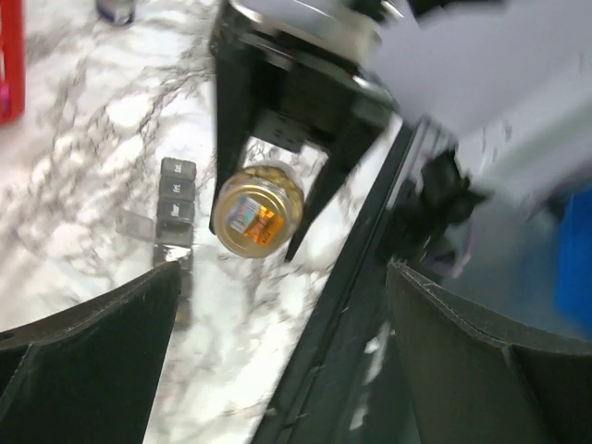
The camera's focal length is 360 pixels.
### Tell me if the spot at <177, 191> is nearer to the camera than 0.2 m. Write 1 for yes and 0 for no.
0

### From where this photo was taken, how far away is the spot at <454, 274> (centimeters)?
Approximately 56.3 cm

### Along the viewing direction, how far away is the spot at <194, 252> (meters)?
Approximately 0.407 m

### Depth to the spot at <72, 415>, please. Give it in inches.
Approximately 3.1 in

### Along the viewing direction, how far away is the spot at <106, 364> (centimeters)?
Approximately 9.2 cm

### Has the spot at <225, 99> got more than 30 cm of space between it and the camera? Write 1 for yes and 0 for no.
0

